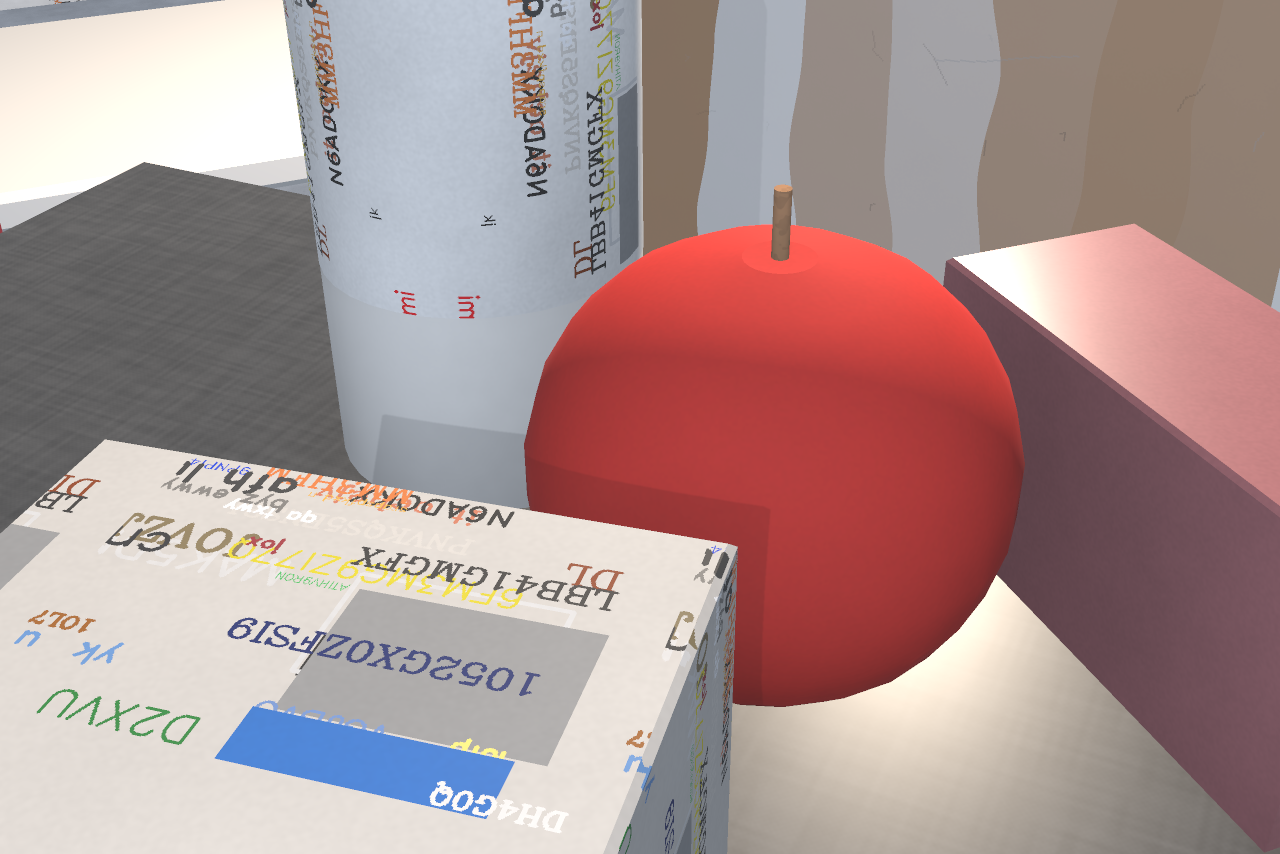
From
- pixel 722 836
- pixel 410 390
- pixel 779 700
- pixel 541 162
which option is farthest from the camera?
pixel 410 390

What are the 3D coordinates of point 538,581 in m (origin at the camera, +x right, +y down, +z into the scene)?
(-0.009, 0.014, 0.134)

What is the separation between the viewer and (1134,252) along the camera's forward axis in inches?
9.63

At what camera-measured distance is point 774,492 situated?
0.18 meters

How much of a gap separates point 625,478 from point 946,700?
0.229ft

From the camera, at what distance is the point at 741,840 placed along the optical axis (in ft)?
0.66

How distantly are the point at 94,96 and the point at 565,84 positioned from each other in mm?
1058

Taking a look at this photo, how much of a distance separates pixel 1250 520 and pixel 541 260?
0.12 m

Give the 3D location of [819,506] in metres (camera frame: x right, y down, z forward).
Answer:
(0.023, 0.010, 0.183)

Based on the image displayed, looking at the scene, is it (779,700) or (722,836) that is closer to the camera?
(722,836)

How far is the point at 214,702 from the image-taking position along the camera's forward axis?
0.397 ft

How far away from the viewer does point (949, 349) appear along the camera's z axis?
19.5cm

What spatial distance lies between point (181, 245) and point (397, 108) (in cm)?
15.8

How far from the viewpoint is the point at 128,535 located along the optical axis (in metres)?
0.14

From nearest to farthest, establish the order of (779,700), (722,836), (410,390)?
(722,836)
(779,700)
(410,390)

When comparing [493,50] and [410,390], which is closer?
[493,50]

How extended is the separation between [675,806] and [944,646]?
4.58 inches

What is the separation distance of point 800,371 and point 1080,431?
0.185 feet

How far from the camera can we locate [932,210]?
563 mm

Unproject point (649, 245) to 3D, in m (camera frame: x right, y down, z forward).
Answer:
(0.004, -0.078, 0.629)

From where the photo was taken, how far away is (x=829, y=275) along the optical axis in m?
0.20

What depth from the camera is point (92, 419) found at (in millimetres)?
296

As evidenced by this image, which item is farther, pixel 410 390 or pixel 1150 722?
pixel 410 390
